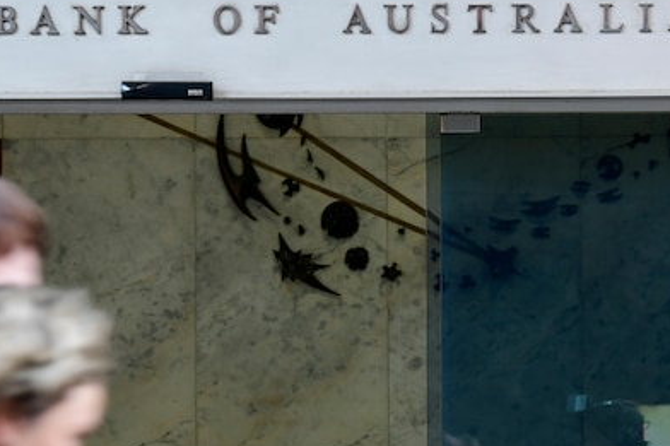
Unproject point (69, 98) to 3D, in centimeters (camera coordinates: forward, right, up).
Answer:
(1407, -90, 42)

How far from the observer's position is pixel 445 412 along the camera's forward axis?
15442 millimetres

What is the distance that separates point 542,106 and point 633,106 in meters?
0.32

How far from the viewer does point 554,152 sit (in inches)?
581

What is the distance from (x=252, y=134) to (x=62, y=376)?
12.9m

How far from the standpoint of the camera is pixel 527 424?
15.0 m

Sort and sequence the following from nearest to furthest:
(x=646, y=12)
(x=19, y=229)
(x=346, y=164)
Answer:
(x=19, y=229)
(x=646, y=12)
(x=346, y=164)

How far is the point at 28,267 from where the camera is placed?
452 centimetres

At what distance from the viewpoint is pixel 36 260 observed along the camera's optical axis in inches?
181

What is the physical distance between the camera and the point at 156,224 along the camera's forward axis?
17533mm

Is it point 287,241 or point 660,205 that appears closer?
point 660,205

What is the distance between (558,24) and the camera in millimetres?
14234

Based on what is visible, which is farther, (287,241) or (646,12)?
(287,241)

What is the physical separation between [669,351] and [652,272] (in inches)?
11.4

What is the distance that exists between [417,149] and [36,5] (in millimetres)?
1812

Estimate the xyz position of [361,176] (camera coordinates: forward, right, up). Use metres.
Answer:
(16.78, 0.11, 0.19)

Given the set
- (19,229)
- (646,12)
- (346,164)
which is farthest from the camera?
(346,164)

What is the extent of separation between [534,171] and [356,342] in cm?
299

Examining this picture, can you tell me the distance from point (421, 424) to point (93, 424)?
12.5 m

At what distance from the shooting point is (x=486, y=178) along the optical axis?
14948mm

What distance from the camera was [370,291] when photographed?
685 inches

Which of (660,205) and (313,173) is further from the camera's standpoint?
(313,173)

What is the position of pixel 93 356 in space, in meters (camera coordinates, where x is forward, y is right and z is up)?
(3.94, -0.23, -0.13)
